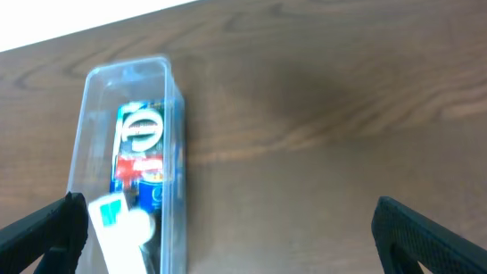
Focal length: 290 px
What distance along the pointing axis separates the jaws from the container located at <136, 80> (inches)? 14.1 in
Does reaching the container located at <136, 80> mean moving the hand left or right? left
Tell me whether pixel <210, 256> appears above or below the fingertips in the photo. below
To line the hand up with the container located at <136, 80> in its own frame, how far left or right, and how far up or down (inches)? 5.8 in to the left; 2.8 in down
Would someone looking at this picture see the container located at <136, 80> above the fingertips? yes
